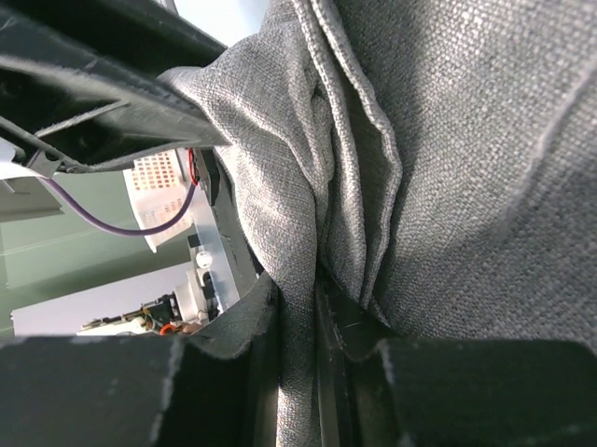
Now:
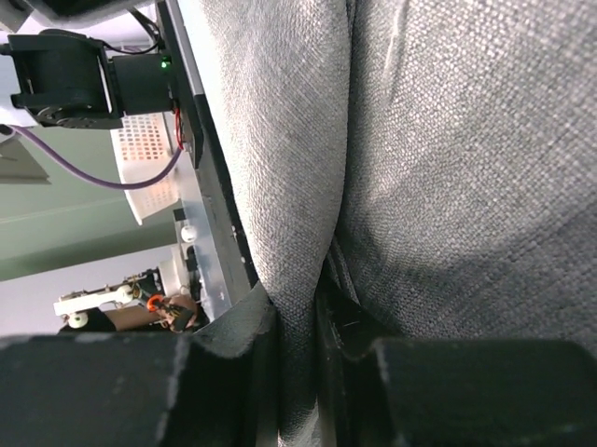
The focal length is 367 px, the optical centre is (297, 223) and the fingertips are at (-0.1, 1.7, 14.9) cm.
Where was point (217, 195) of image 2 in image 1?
[236, 235]
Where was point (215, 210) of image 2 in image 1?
[234, 252]
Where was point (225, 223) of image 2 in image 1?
[246, 264]
